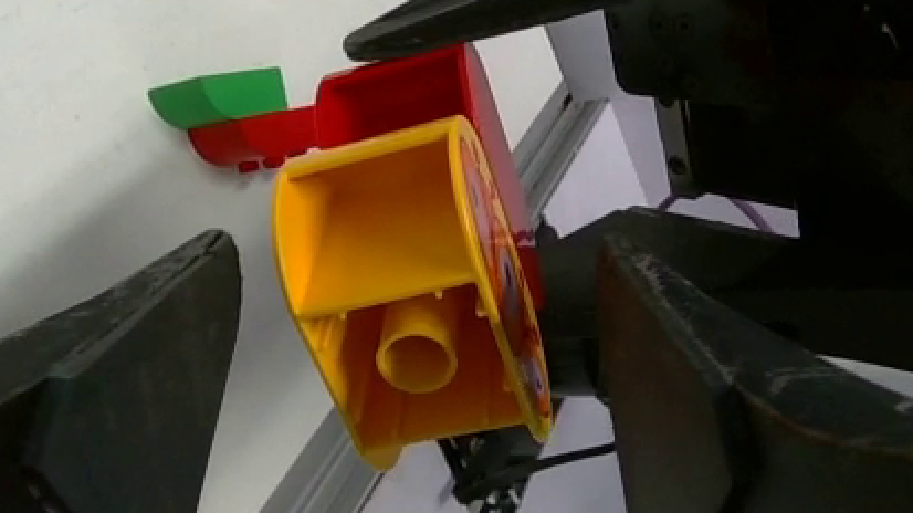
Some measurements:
- Determine if the green brick at x=228, y=96 is positioned left of the end effector.
= yes
- If the hand keeps moving straight where it points, how far until the fingertips are level with the green brick at x=228, y=96? I need it in centimetres. Leave out the unit.
= 15.9
- From fingertips to the yellow-orange lego at x=396, y=250, what's the distance? I need it in centimetres. Leave out the unit.
= 0.8
